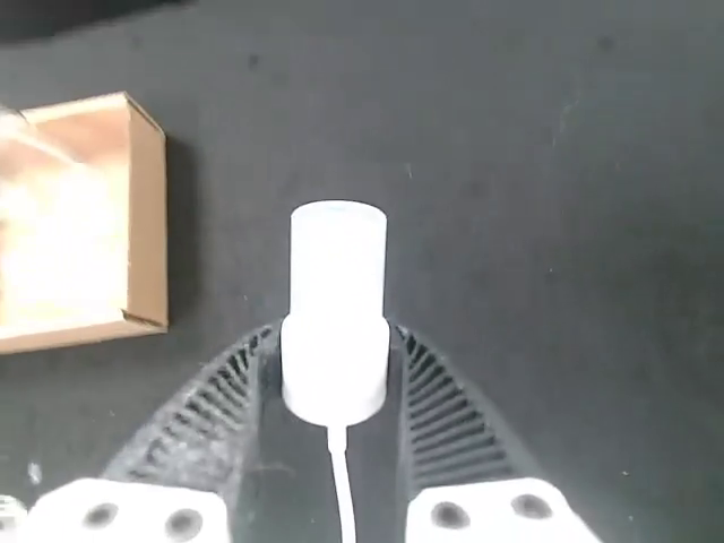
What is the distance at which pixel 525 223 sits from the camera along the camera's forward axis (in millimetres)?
328

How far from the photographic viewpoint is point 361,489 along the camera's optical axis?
1.004 ft

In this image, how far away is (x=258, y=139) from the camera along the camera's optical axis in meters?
0.381

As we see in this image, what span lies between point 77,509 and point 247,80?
1.231 feet

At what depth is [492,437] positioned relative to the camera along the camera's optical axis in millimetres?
94

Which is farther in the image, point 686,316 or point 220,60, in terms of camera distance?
point 220,60

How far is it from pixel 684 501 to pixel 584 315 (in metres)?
0.111

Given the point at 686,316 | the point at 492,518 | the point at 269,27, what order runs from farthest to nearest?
the point at 269,27 → the point at 686,316 → the point at 492,518

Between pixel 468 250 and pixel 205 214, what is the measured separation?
0.191 m

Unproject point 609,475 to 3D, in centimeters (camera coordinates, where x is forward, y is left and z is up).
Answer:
(28.5, -13.2, -11.3)

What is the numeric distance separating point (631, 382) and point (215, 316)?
0.265 meters

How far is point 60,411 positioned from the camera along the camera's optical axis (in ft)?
1.165

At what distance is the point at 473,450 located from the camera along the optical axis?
0.091 metres

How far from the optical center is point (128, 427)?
34.3 centimetres

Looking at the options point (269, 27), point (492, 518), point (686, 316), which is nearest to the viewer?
point (492, 518)

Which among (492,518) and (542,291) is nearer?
(492,518)

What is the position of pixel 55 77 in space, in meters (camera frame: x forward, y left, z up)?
(0.439, 0.271, 0.168)

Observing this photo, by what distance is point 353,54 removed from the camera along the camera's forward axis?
38.5cm

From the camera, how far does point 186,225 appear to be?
373 millimetres

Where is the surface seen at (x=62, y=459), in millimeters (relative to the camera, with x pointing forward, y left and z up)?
(346, 209, -127)

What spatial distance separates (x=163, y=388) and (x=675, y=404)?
12.46 inches

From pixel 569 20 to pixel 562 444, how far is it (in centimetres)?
28.4
